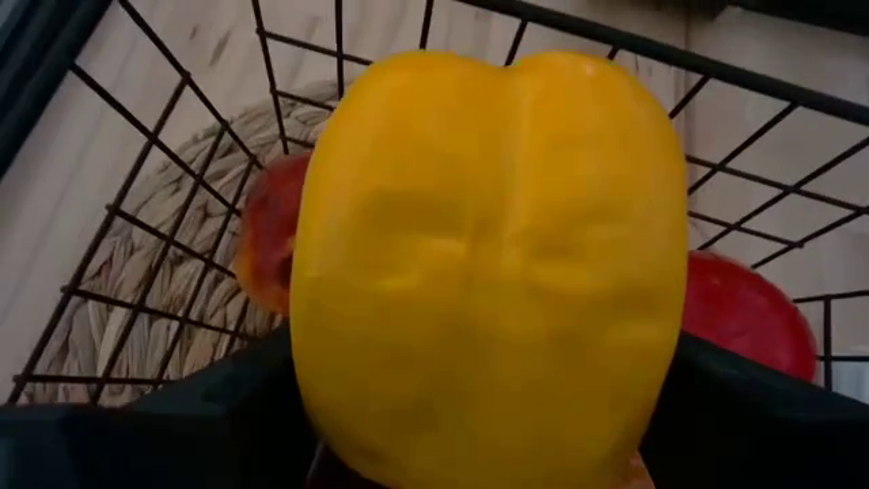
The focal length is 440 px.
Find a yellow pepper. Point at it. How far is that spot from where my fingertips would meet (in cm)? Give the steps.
Where the fingertips would meet: at (478, 326), depth ≈ 11.0 cm
Yellow pepper: at (490, 258), depth ≈ 6.7 cm
Ahead = object depth - fingertip depth = 6.7 - 11.0 = -4.3 cm
Right of the fingertips ≈ -0.2 cm
Down from the fingertips ≈ -1.8 cm
Total distance = √(ahead² + right² + down²) = √((-4.3)² + (-0.2)² + (-1.8)²) = 4.7 cm
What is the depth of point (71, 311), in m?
0.21
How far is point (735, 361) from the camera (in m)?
0.07
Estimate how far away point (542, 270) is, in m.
0.07
